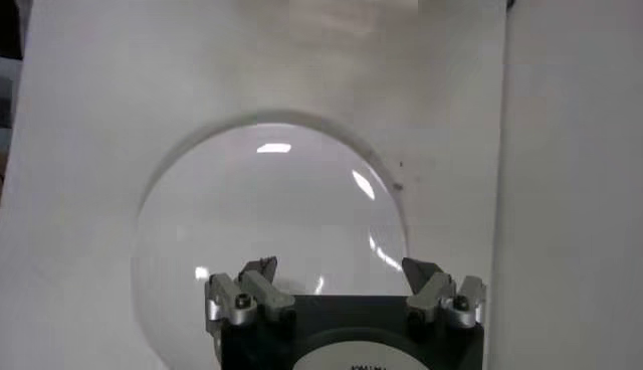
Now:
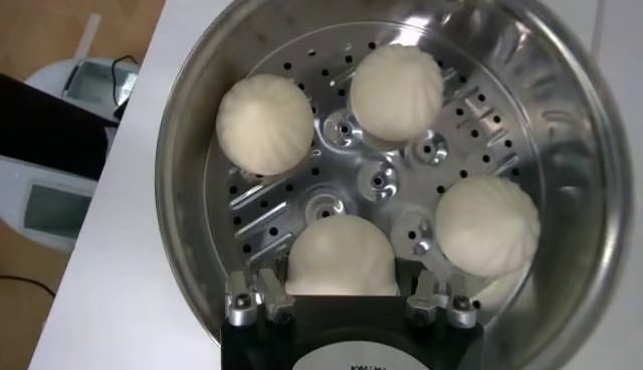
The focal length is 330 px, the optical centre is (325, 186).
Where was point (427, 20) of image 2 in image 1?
out of view
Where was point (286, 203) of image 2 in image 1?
out of view
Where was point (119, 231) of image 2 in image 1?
out of view
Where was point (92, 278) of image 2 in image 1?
[64, 34]
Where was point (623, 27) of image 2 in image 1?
out of view
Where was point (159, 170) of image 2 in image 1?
out of view
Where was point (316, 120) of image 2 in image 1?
out of view
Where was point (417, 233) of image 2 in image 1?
out of view
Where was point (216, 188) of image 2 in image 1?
out of view
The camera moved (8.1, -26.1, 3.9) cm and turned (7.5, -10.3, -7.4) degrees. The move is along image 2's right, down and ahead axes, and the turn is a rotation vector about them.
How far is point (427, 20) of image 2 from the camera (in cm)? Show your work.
In image 1: out of view, so can't triangulate
Depth ≈ 27.5 cm
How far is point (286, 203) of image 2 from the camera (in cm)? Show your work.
In image 1: out of view, so can't triangulate
Depth ≈ 26.6 cm
